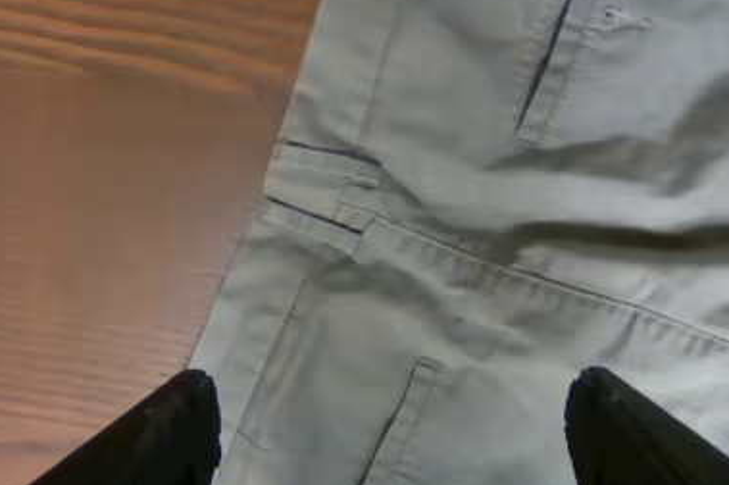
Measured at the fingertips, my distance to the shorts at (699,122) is 0.269 m.
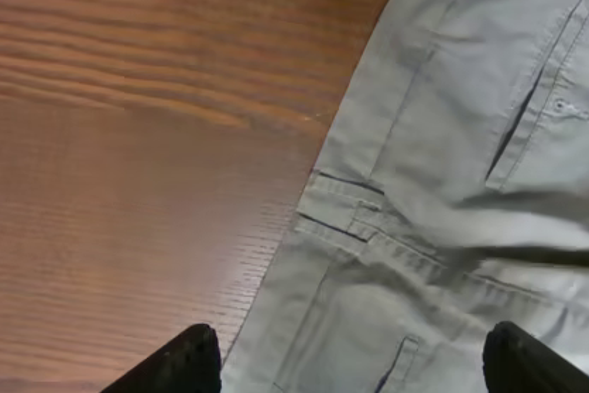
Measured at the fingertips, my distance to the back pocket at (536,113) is 0.252 m.
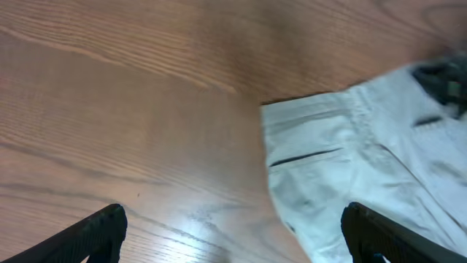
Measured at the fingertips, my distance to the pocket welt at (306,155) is 0.345 m.
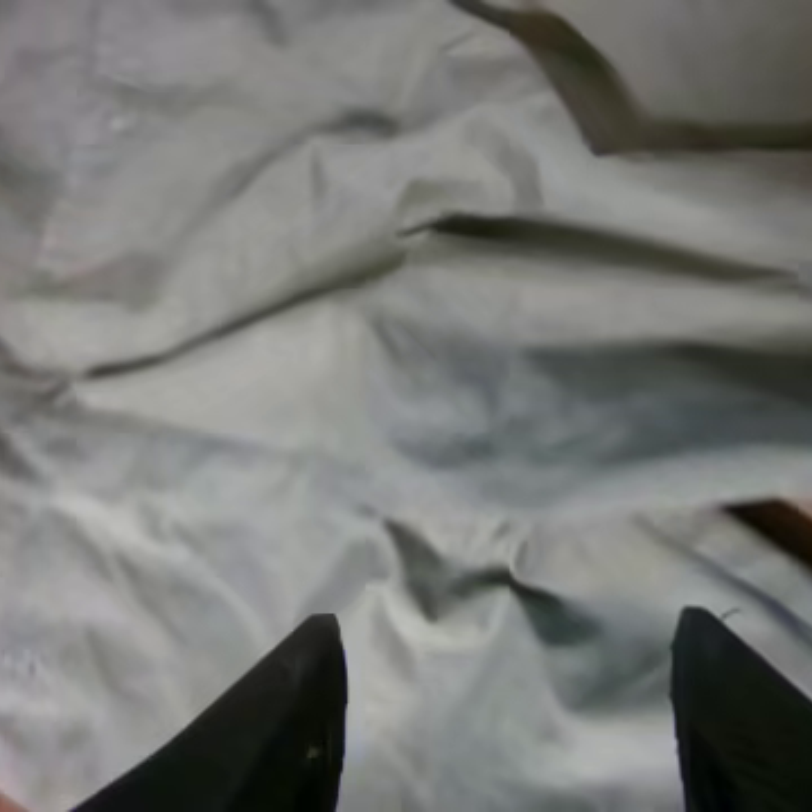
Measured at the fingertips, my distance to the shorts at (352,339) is 0.208 m.
